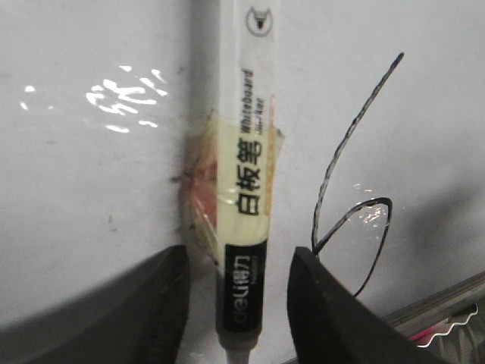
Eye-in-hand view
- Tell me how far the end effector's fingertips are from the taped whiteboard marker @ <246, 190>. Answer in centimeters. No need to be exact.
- 3 cm
